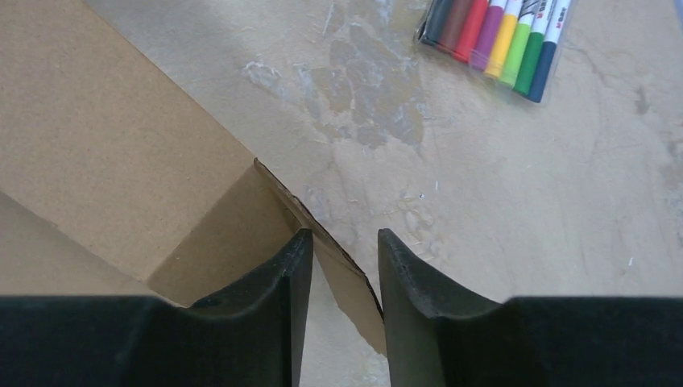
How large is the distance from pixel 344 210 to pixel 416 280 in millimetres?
129

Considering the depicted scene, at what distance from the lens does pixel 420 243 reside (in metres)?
0.234

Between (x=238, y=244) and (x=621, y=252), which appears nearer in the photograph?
(x=238, y=244)

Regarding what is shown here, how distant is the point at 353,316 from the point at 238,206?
130mm

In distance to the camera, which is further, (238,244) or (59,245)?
(59,245)

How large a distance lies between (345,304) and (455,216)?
9.5 cm

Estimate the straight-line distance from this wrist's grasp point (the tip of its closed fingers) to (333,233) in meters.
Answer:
0.066

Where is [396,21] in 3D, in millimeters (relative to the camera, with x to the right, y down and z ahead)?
(30, -110, 215)

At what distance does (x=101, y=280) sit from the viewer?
179mm

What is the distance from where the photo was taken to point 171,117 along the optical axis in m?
0.109

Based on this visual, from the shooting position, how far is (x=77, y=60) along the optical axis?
3.88 inches

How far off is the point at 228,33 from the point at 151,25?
0.037 m

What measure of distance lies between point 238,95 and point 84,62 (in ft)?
0.311

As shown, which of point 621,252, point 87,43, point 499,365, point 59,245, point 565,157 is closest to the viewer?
point 499,365

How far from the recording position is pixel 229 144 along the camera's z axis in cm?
11.6

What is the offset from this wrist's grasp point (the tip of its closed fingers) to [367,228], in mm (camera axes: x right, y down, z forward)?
(14, 3, 72)

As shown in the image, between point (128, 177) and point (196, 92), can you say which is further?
point (196, 92)

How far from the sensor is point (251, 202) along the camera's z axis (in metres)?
0.123

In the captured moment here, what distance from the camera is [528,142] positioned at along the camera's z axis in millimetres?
254

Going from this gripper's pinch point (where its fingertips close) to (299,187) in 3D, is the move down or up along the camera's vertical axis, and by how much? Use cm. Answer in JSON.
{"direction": "up", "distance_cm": 2.2}

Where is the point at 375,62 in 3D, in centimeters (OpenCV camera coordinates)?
(1.7, -8.3, 21.3)

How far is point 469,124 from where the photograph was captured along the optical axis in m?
0.238

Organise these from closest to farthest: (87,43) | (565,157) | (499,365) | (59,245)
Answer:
(499,365), (87,43), (59,245), (565,157)

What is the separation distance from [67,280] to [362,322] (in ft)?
0.528

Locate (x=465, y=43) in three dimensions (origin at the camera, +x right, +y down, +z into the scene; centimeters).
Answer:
(7.3, -9.7, 21.5)

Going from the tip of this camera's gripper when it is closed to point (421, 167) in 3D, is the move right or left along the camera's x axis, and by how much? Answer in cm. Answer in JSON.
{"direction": "right", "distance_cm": 5.0}

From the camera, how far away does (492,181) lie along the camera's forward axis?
0.248 meters
